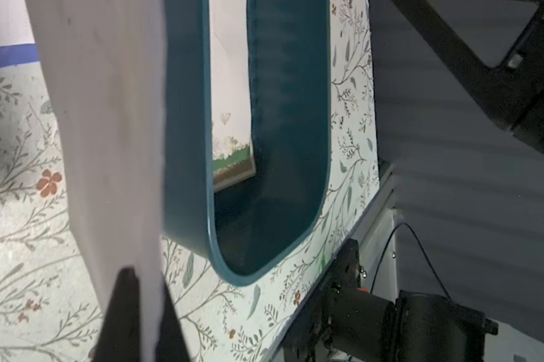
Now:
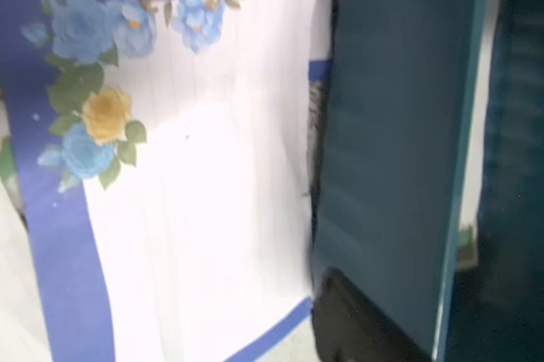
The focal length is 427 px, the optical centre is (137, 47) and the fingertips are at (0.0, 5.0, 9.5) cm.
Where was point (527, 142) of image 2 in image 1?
[282, 80]
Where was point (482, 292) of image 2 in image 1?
[261, 192]
